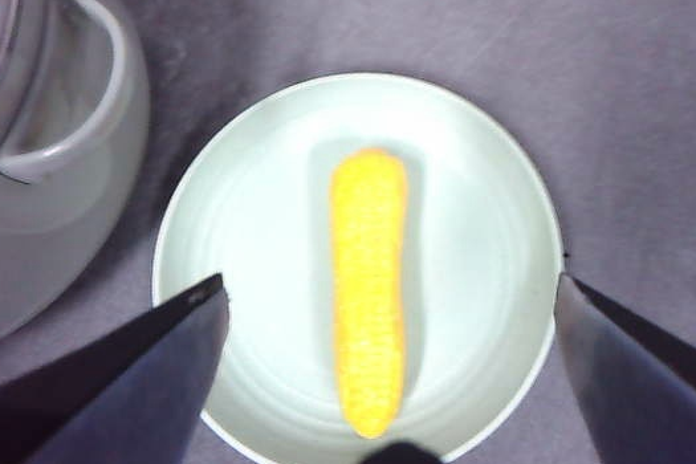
Could you tell me whether the corn would fit into a gap 1 cm wide? Answer in JSON.
=> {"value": false}
Can you estimate how long the corn is? Give it in cm. A rough figure will do. Answer in JSON.
=> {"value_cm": 14}
What distance is there between the corn located at 369,182 and the plate located at 247,214? Give it in cm. A rough figure will do. Answer in JSON.
=> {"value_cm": 8}
